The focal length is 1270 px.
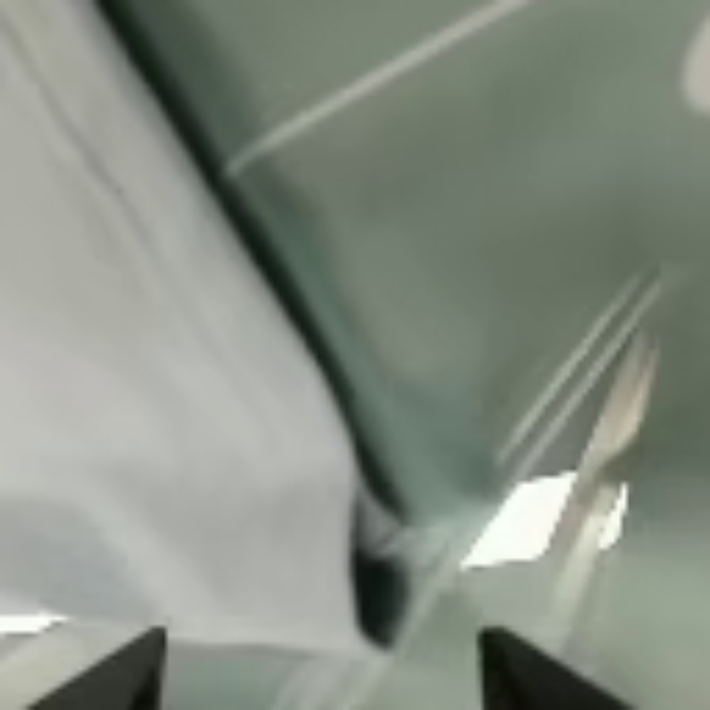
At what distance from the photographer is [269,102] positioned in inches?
6.47

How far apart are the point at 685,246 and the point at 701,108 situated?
1.7cm

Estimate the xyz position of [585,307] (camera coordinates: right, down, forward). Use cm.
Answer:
(2.8, -0.6, 15.8)

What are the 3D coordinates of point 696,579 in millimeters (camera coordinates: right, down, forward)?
(47, 31, 176)

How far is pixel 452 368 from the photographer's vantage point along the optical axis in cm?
17.7

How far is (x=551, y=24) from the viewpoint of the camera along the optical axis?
13.7 centimetres

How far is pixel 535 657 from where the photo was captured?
7.06 inches

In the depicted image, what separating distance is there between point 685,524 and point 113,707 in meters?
0.079

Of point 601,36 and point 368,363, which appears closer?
point 601,36

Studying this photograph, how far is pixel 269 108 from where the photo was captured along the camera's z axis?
0.542 ft

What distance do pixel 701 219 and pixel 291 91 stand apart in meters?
0.053

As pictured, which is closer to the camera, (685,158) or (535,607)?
(685,158)

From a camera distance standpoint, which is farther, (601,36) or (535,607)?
(535,607)

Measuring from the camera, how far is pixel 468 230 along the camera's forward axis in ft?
0.526

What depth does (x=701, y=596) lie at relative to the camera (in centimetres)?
17.8

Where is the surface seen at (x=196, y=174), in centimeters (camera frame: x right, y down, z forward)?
(-2.2, -2.5, 17.9)

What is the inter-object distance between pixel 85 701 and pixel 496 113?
88mm

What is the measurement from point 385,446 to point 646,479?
0.139ft

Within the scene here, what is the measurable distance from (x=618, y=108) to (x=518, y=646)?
0.272ft

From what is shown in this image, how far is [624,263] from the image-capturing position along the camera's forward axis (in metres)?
0.151

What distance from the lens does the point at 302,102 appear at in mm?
161
